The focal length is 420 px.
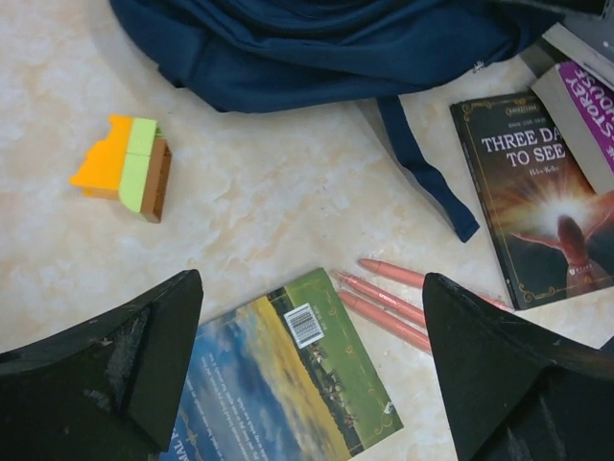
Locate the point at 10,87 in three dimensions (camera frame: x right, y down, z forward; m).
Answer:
(-0.262, -0.126, 0.363)

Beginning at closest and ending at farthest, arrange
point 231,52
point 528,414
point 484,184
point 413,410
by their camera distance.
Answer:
point 528,414 < point 231,52 < point 413,410 < point 484,184

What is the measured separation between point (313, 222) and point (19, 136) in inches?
10.39

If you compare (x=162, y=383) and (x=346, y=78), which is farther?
(x=346, y=78)

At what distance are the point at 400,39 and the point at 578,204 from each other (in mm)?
253

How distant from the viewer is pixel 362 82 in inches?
12.29

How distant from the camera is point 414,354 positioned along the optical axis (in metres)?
0.35

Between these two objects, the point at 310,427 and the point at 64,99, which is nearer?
the point at 310,427

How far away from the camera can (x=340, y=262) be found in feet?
1.20

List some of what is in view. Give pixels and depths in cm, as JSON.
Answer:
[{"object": "brick block", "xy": [125, 168], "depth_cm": 32.9}, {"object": "books", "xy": [557, 202], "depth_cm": 40.0}, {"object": "table", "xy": [278, 202], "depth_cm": 37.2}]

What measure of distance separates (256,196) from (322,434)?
20.5 centimetres

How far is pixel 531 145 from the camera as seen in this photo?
0.41m

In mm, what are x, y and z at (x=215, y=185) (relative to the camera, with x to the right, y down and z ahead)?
(-81, -40, 368)

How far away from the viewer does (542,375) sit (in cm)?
7.0

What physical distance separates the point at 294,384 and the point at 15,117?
32.9cm

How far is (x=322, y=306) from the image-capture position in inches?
13.72

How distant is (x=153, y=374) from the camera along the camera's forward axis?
0.11 metres

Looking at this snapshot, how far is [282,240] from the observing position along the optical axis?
365mm
